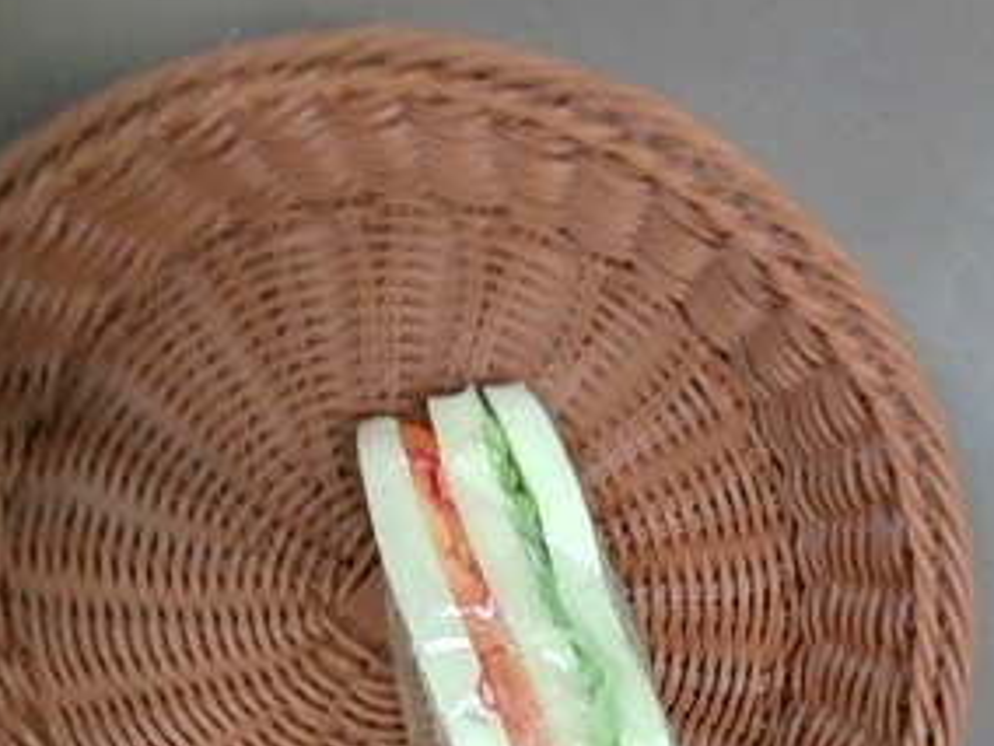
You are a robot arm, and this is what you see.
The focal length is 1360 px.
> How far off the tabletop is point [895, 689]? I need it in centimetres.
5
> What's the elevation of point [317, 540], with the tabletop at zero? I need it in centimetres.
2
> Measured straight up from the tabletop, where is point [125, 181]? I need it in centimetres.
4
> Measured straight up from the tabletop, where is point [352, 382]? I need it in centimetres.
2
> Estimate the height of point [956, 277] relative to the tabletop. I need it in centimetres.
0
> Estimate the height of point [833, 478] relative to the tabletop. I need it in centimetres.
3
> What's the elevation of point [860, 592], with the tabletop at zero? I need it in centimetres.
3
